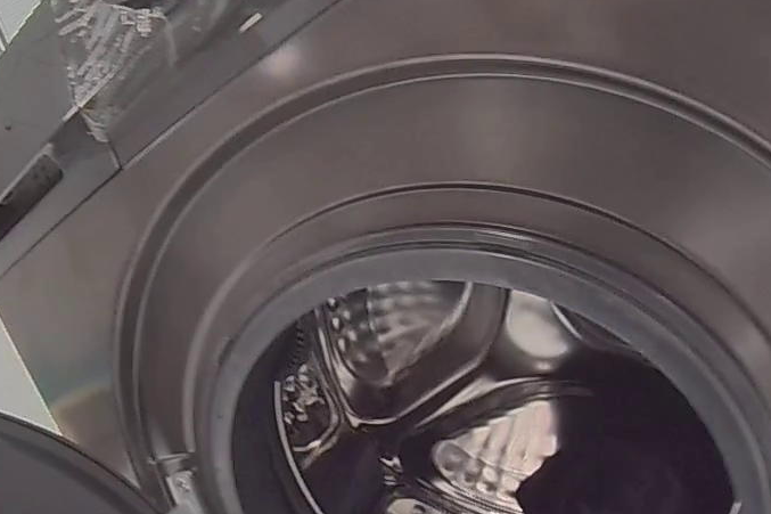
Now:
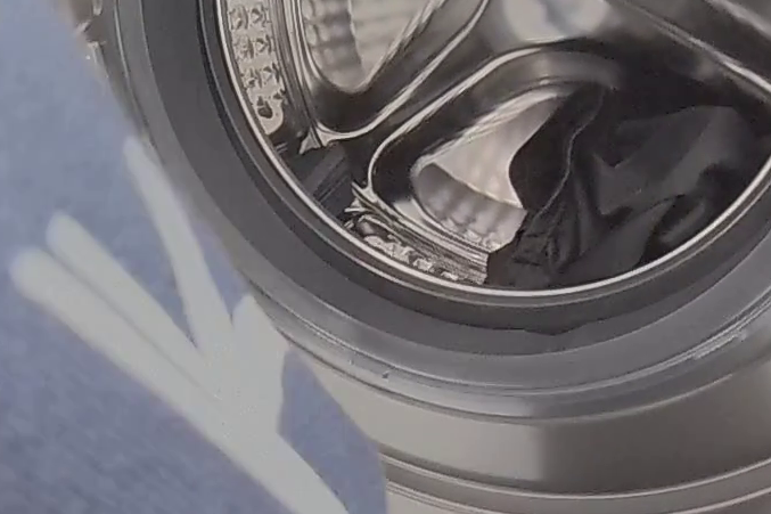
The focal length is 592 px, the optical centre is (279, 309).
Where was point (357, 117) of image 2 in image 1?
[383, 408]
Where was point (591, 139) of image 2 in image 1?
[579, 495]
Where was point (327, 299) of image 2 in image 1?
out of view
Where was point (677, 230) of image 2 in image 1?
out of view
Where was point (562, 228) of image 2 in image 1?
out of view
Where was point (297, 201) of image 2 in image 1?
out of view
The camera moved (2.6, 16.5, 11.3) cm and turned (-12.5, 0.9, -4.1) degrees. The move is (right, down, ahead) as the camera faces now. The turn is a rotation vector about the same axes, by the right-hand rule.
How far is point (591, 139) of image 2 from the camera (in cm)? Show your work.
Match in image 1: (579, 495)
Lens distortion: too large to triangulate
Depth by eye: about 34.1 cm
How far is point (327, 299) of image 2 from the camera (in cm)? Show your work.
Match in image 1: out of view, so can't triangulate
Depth by eye: about 30.8 cm
